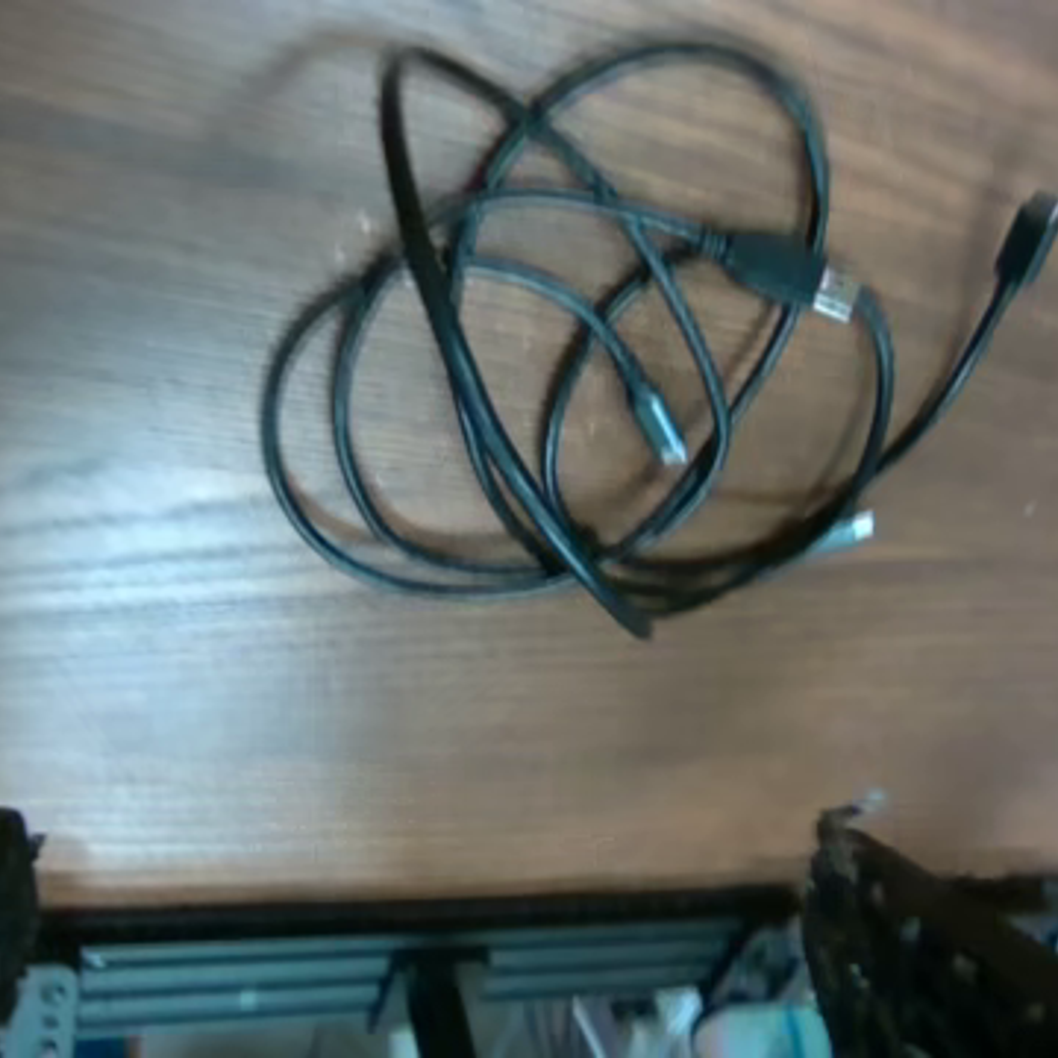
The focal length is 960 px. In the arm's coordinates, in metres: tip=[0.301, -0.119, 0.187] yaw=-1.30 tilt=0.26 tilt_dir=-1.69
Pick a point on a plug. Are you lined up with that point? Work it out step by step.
Plug: pixel (1038, 216)
Where the gripper would land: (261, 287)
Error right in the image ≈ 0.216 m
Error up in the image ≈ 0.016 m
Image right, in the arm's axes = (cos(yaw), sin(yaw)) = (cos(-1.30), sin(-1.30)) = (0.267, -0.964)
Image up, in the arm's axes = (-sin(yaw), cos(yaw)) = (0.964, 0.267)
Move = error right × image right + error up × image up = 0.216 × (0.267, -0.964) + 0.016 × (0.964, 0.267) = (0.073, -0.204) m
New position = tip + move = (0.301, -0.119) + (0.073, -0.204) = (0.374, -0.323) m
Length of the move = √(0.073² + (-0.204)²) = 0.217 m
Lined up (within 0.02 m)? 0.217 ≥ 0.02, so no
